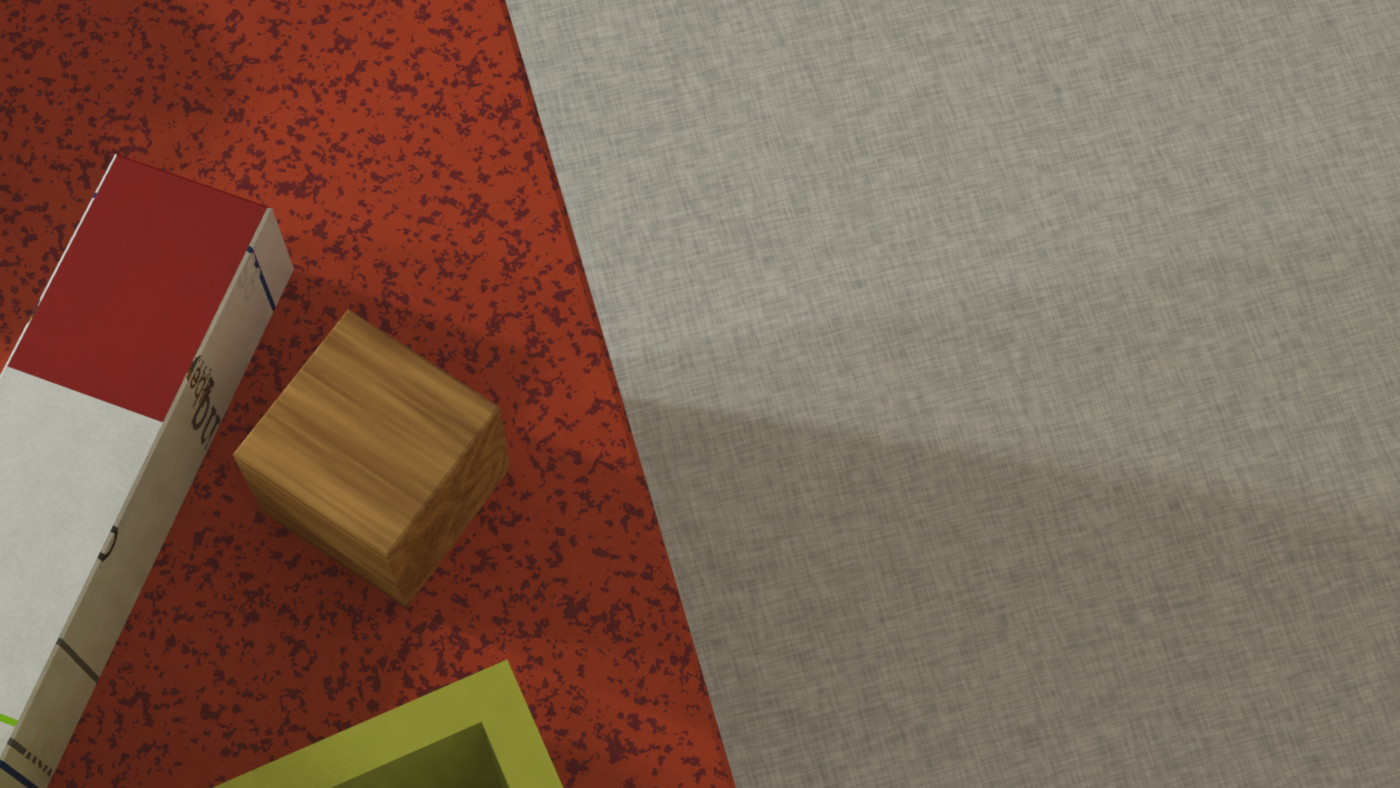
### I need to know which is nearer the camera, the block seen at 376,457 or point 1051,687. Answer in a sentence.
Of the block seen at 376,457 and point 1051,687, nearest the camera position is the block seen at 376,457.

### What distance is point 731,574 from the camera at? Answer in a sentence.
The estimated depth of point 731,574 from the camera is 1.48 m.

### Give me the depth of point 836,626. Answer in a sentence.
From the viewpoint of this photo, point 836,626 is 1.47 m away.

### Could you estimate how much farther point 997,406 is from the camera than point 447,700? Answer in a sentence.
Point 997,406 is more remote from the camera than point 447,700 by 1.07 m.

### What depth does the camera see point 786,459 at? Answer in a sentence.
In this image, the depth of point 786,459 is roughly 1.51 m.

### In this photo, does point 1304,349 lie less than 1 m from the point the shot was taken from?
no

### Calculate the distance from the block seen at 376,457 to point 1051,687. Answer in a sentence.
The Euclidean distance from the block seen at 376,457 to point 1051,687 measures 1.01 m.

### what's the real distance point 1304,349 to point 447,700
Tell me briefly.
Straight-line distance, point 1304,349 to point 447,700: 1.19 m.

